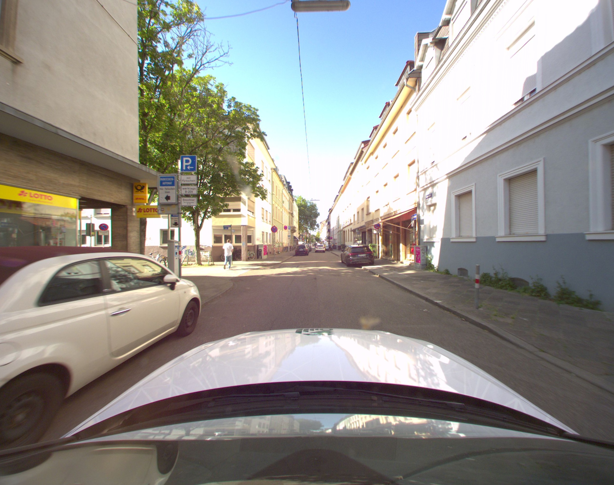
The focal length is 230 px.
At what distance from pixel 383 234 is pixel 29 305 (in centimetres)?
1984

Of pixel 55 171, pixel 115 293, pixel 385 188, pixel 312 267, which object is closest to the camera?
pixel 115 293

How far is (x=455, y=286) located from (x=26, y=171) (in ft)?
36.8

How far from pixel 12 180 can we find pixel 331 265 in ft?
44.9

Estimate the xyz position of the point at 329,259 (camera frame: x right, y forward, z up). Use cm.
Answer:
(179, 2222, -172)

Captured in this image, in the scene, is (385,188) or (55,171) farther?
(385,188)

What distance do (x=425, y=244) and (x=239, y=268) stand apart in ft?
35.5

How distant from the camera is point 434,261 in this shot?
11171mm

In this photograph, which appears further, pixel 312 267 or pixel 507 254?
pixel 312 267

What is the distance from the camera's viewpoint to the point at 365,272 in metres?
12.1

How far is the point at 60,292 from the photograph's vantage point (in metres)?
1.98

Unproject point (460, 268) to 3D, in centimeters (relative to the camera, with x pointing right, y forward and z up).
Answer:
(602, 927, -109)

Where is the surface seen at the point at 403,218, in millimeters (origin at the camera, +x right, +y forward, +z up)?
(6058, 15077, 1470)

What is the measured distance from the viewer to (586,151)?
4898 mm

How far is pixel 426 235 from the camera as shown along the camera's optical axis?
12064 mm

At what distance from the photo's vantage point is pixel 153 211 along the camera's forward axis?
7429 mm

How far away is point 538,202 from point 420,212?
6.74 m

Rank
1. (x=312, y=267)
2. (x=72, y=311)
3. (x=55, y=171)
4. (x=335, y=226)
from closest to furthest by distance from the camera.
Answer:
(x=72, y=311), (x=55, y=171), (x=312, y=267), (x=335, y=226)

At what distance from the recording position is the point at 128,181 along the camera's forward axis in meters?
7.29

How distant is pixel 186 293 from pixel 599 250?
316 inches

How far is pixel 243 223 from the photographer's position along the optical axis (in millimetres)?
19643

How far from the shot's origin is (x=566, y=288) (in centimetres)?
527

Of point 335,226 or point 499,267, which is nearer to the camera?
point 499,267
